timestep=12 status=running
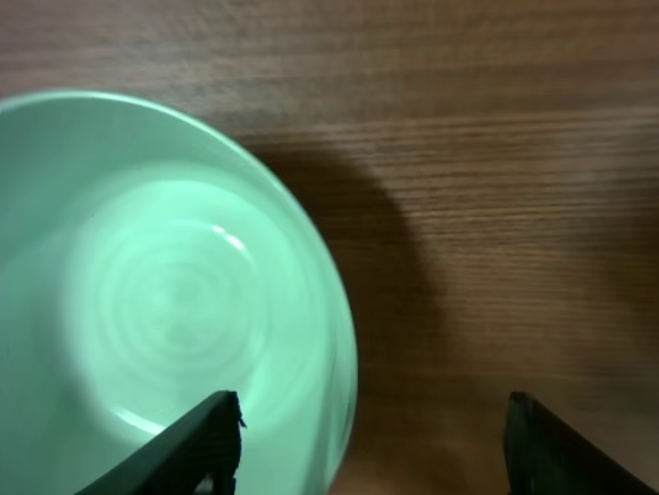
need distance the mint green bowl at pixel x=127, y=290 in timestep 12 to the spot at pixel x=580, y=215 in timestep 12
142 mm
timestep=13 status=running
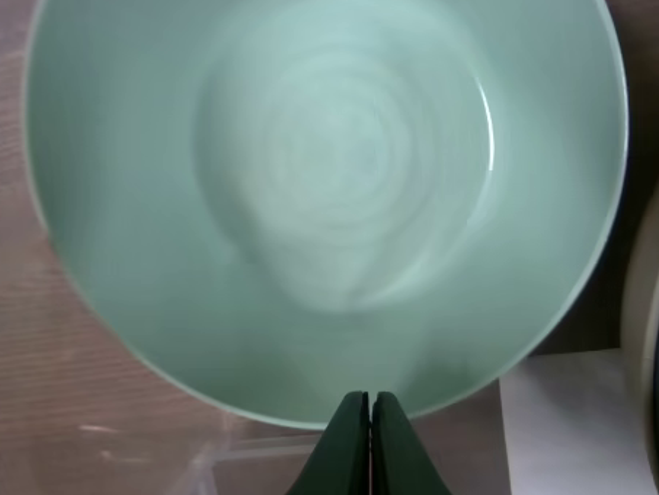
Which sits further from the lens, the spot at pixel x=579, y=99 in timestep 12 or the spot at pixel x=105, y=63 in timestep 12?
The spot at pixel x=105, y=63 in timestep 12
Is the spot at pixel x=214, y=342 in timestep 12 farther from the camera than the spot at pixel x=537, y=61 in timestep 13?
Yep
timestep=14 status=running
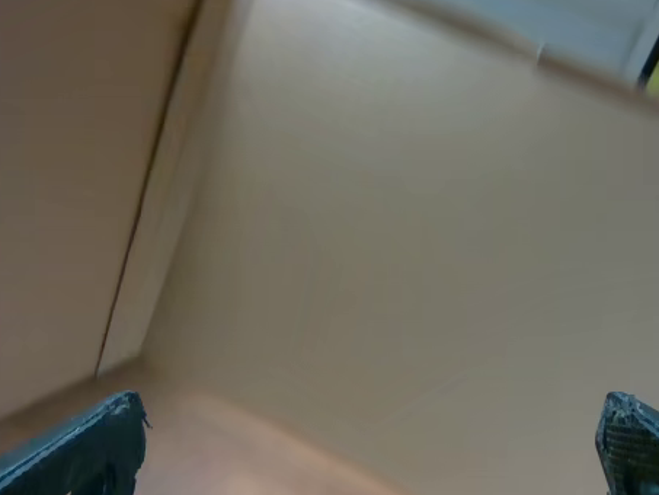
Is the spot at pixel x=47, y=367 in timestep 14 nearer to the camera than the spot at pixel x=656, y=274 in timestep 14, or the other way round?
The spot at pixel x=656, y=274 in timestep 14
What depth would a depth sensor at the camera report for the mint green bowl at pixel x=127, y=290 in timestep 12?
156 mm
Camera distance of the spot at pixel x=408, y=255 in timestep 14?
777 mm
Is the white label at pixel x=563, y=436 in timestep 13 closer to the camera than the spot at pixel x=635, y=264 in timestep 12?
Nope
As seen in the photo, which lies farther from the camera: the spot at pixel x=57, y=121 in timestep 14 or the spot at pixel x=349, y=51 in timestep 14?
The spot at pixel x=349, y=51 in timestep 14
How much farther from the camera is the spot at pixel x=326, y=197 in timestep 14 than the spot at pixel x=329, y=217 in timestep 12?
662 mm
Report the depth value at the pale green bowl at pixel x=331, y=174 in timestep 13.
151 mm
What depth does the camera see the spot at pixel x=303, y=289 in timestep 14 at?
847 mm
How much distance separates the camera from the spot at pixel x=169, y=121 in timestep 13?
148 mm
